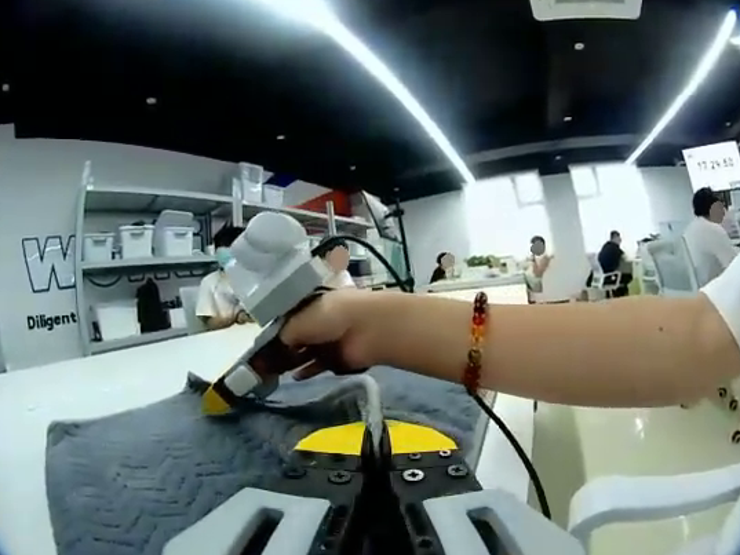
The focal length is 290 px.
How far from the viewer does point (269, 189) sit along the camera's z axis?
3034 mm

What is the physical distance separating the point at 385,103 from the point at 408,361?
11.137 ft

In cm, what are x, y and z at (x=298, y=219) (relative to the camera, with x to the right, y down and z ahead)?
(-91.0, -74.2, 359.6)

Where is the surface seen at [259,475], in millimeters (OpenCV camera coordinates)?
(-71, 125, 145)

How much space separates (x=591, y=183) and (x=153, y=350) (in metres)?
6.44

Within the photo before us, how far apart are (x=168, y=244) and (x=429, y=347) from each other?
93.14 inches

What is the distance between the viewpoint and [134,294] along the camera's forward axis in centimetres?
199.3

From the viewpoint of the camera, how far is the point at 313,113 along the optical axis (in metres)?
2.85

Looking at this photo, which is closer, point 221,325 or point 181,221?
point 221,325

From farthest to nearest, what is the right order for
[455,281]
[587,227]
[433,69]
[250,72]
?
[587,227] → [455,281] → [433,69] → [250,72]

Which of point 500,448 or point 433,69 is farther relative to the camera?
point 433,69

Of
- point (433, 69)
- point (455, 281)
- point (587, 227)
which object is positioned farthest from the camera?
point (587, 227)

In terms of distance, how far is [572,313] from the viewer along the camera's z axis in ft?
0.51

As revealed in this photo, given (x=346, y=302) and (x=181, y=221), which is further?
(x=181, y=221)

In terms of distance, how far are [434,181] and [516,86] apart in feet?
9.46

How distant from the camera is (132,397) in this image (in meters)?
0.30

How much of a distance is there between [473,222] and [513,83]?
3114mm

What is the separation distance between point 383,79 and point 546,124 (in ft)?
9.49

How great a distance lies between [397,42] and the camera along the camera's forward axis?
1.93 metres

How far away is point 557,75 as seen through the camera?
2151mm

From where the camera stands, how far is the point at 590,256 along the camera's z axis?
4124 mm

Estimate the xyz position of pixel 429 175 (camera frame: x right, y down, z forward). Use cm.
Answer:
(112.3, -195.4, 526.4)

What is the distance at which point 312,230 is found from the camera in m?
4.17
